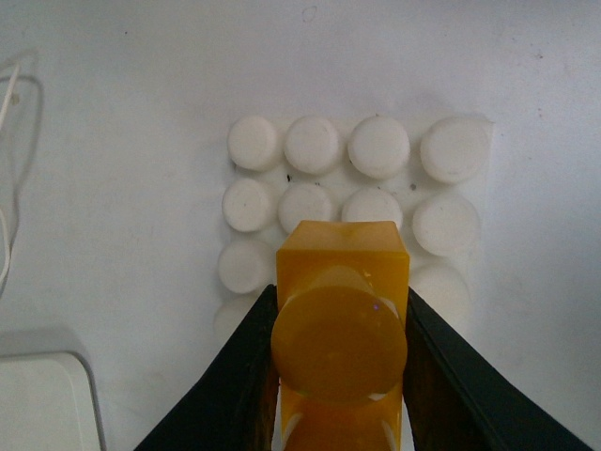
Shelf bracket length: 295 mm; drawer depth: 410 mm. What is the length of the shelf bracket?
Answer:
The shelf bracket is 295 mm long.
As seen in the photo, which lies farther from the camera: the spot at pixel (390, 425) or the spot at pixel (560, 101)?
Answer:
the spot at pixel (560, 101)
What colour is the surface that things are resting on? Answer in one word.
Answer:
White
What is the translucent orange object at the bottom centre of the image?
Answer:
It is a translucent orange block with a rounded, knob-like shape facing the camera.
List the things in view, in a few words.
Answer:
Orange block, black gripper fingers, sheet of round white pads, white cable, white rounded-corner object
